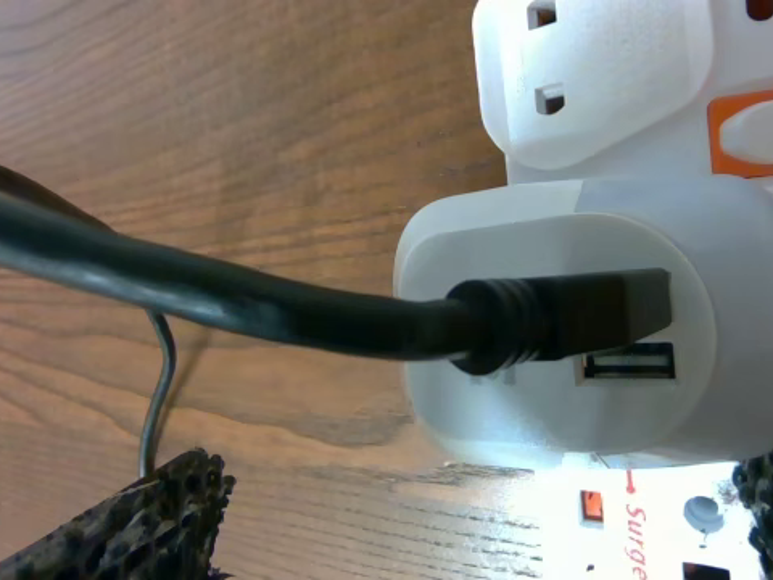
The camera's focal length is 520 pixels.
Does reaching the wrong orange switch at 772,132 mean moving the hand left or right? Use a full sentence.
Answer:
For alignment with the wrong orange switch at 772,132, the direction of travel is right.
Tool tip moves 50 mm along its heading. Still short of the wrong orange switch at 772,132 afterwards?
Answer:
no
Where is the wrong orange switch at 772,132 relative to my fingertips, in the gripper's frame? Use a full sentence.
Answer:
The hand-frame displacement from the fingertips to the wrong orange switch at 772,132 is 56 mm right, 58 mm up and 26 mm forward.
